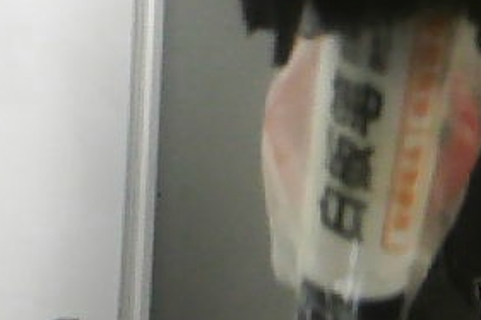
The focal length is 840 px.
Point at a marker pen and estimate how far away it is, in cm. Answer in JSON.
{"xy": [379, 98], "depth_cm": 9.6}
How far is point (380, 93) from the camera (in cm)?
9.6
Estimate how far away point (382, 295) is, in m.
0.11
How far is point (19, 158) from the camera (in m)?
0.34
